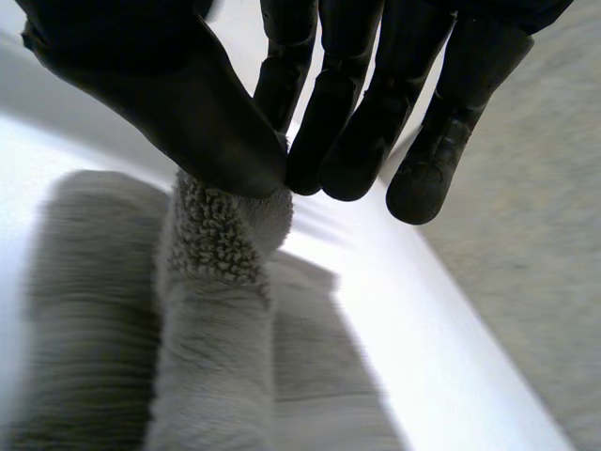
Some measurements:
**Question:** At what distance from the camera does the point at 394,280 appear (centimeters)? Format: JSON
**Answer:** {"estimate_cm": 44.4}

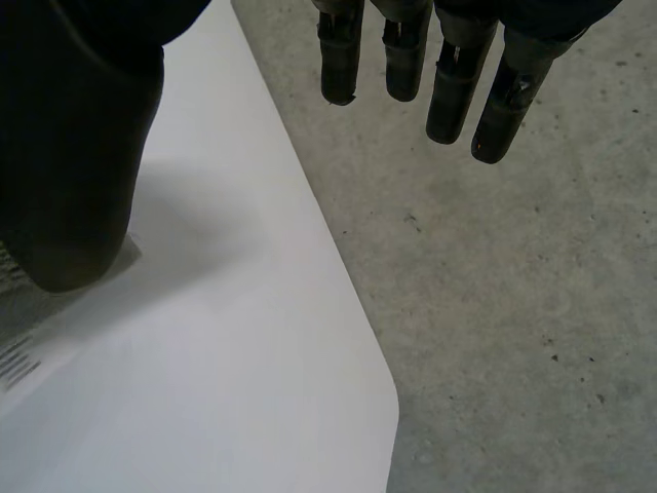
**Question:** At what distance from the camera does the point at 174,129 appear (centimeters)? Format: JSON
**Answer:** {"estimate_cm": 29.8}

